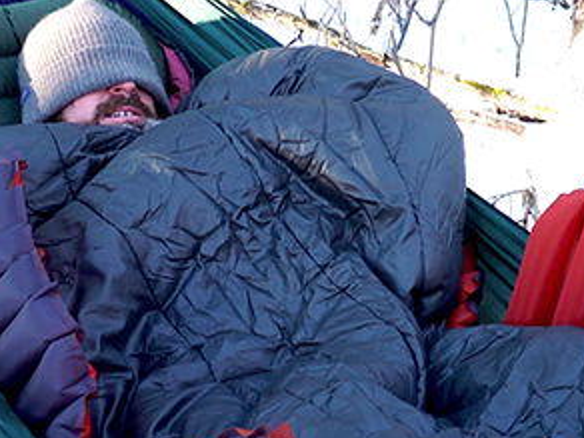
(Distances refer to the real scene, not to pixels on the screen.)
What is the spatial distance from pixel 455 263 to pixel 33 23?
0.98m

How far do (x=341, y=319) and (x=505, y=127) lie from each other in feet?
4.35

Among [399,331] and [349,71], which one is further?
[349,71]

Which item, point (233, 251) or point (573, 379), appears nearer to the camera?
point (573, 379)

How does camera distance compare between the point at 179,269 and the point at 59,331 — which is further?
the point at 179,269

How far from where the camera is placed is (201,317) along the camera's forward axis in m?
1.44

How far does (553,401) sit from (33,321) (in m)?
0.61

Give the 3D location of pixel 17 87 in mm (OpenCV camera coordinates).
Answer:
(-510, -245, 2062)

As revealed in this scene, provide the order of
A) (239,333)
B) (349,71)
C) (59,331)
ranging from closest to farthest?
(59,331), (239,333), (349,71)

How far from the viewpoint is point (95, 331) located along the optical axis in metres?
1.36

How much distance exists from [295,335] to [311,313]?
0.04 meters

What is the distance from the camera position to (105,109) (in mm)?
1894

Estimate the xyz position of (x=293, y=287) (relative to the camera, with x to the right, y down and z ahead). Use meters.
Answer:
(0.00, 0.09, 1.50)

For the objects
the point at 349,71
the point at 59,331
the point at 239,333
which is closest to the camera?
the point at 59,331

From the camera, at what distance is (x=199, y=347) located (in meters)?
1.41

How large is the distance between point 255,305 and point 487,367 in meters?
0.32

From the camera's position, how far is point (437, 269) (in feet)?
5.10

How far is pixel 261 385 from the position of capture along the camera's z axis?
1356mm

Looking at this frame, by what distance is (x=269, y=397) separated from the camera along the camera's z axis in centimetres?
128

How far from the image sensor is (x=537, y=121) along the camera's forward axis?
2615 mm

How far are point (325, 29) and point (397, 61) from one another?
0.35m

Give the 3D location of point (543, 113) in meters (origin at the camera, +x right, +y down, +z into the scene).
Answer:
(0.60, -0.26, 2.59)

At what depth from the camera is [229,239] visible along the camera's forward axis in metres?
1.52
